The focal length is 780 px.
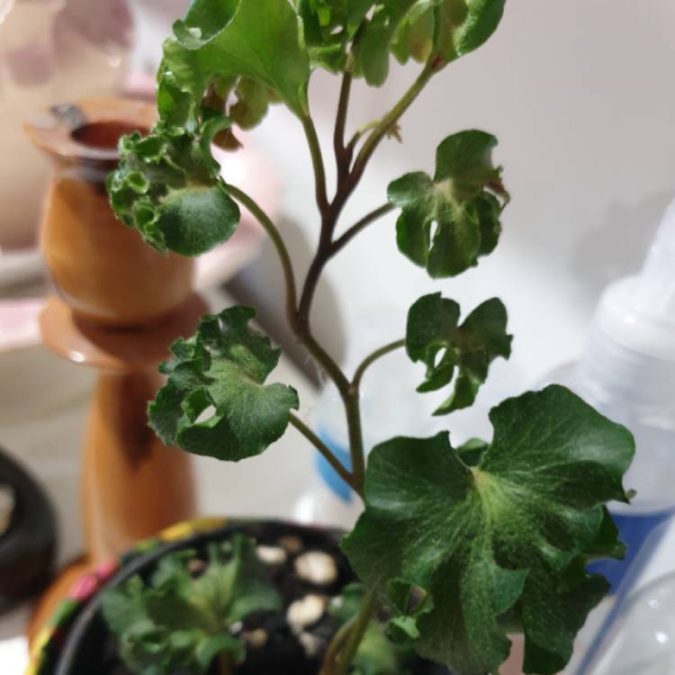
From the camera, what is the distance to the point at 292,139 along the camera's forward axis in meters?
0.49

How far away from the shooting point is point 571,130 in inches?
11.9

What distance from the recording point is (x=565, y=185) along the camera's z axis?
32cm

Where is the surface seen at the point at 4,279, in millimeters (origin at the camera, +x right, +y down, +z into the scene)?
(-201, -35, 469)

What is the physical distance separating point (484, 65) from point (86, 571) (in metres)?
0.31

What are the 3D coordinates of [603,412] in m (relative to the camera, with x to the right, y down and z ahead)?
(0.08, 0.02, 0.25)

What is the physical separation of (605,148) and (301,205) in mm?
241

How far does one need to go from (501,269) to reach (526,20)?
0.36 ft

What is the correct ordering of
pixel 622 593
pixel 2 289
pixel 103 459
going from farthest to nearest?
pixel 2 289 > pixel 103 459 > pixel 622 593

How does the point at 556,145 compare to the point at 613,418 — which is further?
the point at 556,145

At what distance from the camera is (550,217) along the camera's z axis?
327mm

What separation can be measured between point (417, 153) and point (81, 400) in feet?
0.97

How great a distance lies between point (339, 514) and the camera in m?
0.43

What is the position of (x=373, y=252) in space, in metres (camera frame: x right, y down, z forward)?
(0.02, -0.05, 0.45)

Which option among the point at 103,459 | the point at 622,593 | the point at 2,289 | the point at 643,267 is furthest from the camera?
the point at 2,289

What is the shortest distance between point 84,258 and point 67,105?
0.20 ft

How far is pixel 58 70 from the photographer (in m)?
0.48

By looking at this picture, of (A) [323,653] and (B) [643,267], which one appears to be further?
(A) [323,653]

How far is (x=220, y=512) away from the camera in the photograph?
0.46 metres

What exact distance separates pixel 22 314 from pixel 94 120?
0.47 feet

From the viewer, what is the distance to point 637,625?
0.97 feet

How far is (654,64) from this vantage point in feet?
0.87

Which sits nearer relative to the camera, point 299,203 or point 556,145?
point 556,145
